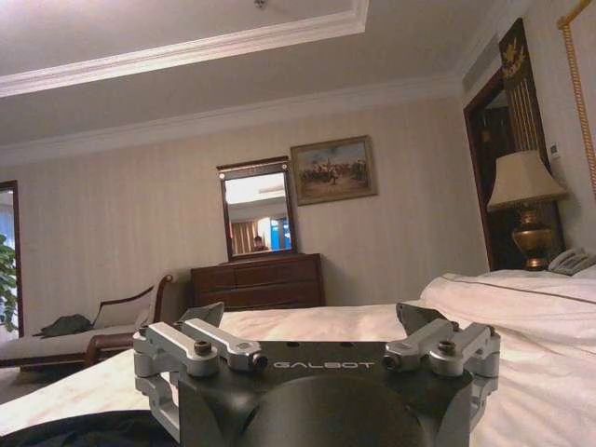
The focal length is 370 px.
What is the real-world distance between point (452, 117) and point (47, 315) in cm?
435.1

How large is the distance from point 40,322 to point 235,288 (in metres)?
2.164

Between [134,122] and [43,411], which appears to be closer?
[43,411]

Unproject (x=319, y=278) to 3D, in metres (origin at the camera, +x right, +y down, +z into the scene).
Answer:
(0.207, 0.424, 2.932)

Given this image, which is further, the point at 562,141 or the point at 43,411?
the point at 562,141

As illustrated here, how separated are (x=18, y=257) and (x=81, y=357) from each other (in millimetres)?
1508

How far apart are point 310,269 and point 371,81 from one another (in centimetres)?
183.3

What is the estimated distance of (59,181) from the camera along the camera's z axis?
12.246 ft

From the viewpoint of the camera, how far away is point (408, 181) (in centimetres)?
336.6

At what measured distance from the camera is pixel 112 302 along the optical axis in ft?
11.484

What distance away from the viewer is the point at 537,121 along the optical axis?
87.77 inches

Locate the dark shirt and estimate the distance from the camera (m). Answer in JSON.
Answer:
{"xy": [84, 429], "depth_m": 0.422}

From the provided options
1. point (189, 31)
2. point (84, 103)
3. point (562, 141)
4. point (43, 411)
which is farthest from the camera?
point (84, 103)

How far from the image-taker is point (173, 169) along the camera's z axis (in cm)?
361.2

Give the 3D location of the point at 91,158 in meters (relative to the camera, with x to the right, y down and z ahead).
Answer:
(-2.068, -0.688, 3.717)

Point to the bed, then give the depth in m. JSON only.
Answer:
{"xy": [354, 321], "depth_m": 1.121}

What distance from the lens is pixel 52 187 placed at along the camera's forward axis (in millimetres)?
3733

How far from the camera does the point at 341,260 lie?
3.371 metres

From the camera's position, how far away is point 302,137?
350.5cm
